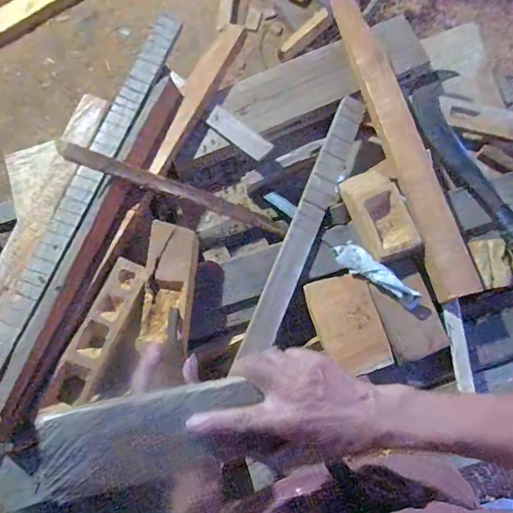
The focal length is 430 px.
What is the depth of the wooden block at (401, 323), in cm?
61.1
